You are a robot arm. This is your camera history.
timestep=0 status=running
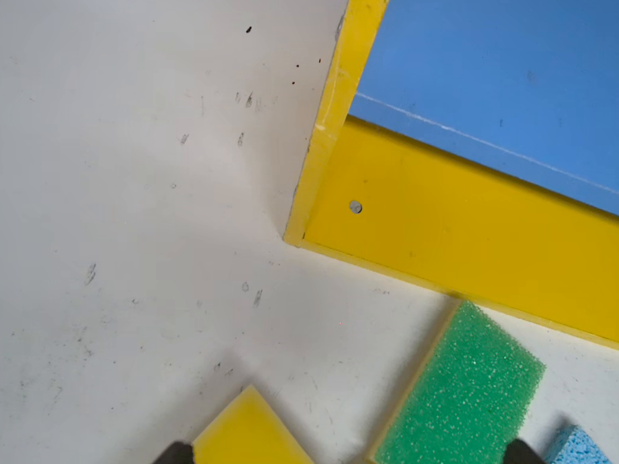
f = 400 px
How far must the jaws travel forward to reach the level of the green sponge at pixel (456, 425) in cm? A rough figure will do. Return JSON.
{"answer_cm": 10}
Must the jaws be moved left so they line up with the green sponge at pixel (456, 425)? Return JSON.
{"answer": false}
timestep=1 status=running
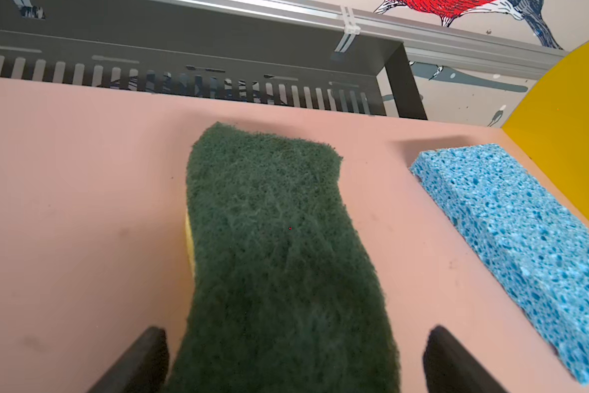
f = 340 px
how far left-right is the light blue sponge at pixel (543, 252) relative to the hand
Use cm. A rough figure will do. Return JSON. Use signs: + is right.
{"right_cm": 13}
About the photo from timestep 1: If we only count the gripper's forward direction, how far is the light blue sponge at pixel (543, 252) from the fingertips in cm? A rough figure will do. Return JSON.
{"answer_cm": 7}
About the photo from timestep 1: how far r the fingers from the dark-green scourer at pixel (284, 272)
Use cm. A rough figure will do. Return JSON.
{"answer_cm": 2}
